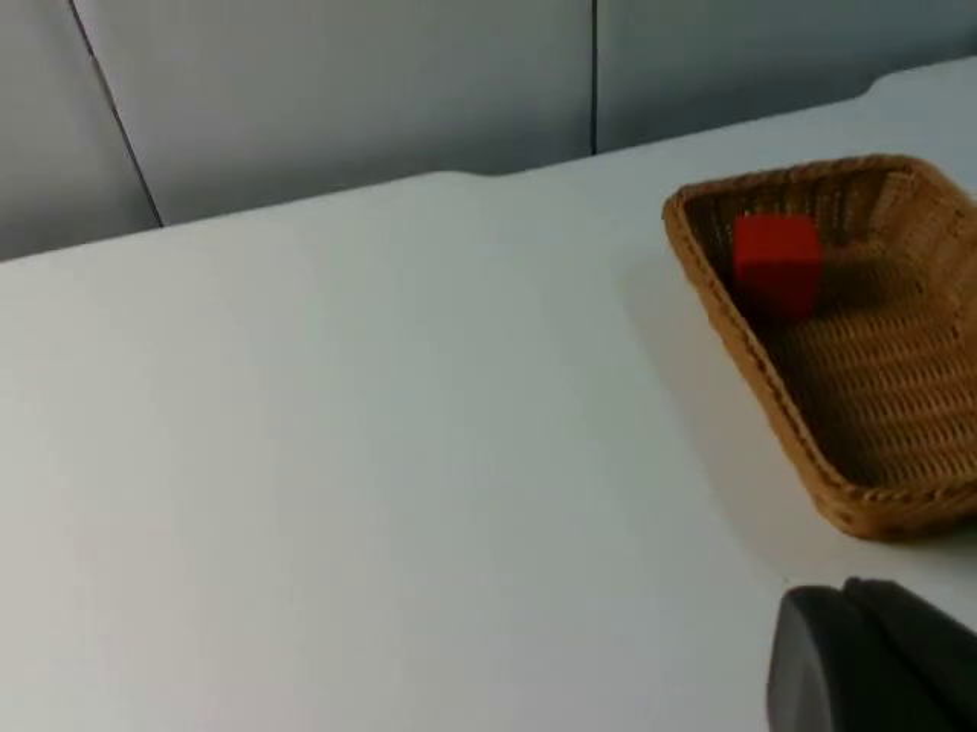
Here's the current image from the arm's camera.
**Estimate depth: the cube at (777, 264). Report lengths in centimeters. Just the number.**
59

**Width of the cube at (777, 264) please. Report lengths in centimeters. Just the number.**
5

